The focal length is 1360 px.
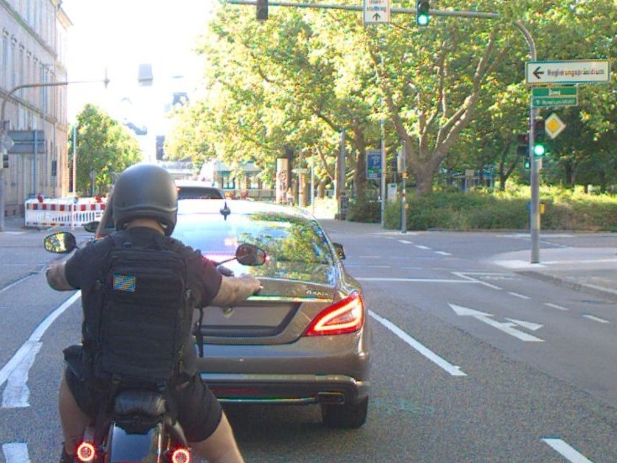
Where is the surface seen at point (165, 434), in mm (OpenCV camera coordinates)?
(-490, 663, 4633)

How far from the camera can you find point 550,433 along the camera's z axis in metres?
8.95

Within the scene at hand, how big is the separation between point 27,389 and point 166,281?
602 cm

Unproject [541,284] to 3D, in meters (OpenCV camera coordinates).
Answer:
(4.16, 0.89, 24.74)

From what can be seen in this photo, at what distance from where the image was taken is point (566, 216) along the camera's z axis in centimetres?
5289

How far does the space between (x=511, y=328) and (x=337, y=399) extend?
7995mm

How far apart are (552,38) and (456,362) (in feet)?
130

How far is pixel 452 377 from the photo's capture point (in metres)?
11.5

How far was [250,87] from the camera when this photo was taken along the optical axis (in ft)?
253

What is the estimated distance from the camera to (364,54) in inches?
2163

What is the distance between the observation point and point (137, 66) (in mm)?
51407

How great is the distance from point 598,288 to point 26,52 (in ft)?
180

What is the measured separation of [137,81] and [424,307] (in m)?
34.1

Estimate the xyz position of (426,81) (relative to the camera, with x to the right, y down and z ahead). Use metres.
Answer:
(4.86, -5.97, 56.73)

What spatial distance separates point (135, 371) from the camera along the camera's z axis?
487 cm

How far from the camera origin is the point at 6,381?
35.8 ft

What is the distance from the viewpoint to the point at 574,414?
971 cm
